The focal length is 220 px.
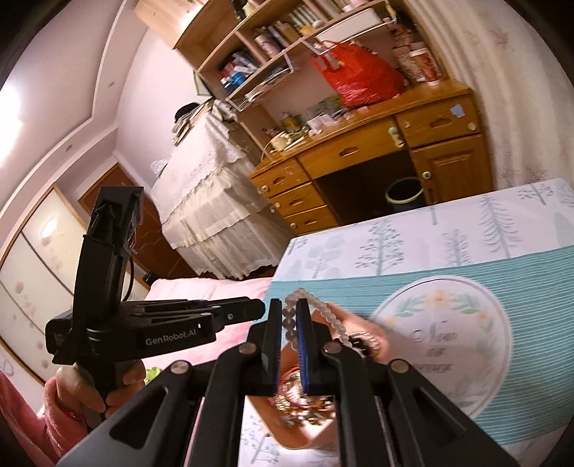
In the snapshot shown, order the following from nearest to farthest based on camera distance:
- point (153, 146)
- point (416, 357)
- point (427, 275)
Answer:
point (416, 357), point (427, 275), point (153, 146)

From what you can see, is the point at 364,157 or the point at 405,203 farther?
the point at 405,203

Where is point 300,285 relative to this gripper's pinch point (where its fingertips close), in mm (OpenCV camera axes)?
(22, 35, 283)

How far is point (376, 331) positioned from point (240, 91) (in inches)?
51.74

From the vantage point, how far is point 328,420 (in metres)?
0.20

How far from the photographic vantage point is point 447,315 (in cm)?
20.1

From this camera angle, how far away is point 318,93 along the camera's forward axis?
1120mm

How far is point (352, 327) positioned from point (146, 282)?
3080 mm

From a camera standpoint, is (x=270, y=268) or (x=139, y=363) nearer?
(x=139, y=363)

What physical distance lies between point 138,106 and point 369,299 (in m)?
2.76

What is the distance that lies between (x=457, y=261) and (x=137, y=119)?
293.2 centimetres

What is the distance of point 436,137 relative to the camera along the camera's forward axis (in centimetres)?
60.3

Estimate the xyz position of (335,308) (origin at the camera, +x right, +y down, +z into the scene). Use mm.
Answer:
(61, 78, 269)

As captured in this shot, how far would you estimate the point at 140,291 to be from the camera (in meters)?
2.19

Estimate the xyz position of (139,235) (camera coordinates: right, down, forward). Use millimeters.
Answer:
(-2229, -179, 2742)

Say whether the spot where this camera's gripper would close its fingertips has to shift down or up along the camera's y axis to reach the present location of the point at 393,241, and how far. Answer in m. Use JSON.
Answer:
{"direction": "up", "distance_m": 0.047}

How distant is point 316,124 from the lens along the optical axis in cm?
100.9

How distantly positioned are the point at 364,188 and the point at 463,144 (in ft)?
2.62

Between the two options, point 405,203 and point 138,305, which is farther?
point 405,203

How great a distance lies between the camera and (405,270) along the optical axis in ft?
0.94

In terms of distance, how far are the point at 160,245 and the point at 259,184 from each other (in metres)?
2.55

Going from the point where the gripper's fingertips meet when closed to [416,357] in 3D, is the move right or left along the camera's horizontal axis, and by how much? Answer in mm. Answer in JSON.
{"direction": "right", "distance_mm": 145}

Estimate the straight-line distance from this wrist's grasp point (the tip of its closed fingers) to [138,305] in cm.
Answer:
13.6

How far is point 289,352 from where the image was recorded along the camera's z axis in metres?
0.27

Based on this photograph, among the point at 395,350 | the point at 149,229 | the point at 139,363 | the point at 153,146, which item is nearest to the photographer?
the point at 139,363

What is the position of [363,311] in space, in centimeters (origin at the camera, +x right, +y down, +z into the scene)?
(10.7, 9.1, 28.8)

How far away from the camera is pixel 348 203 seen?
1244 mm
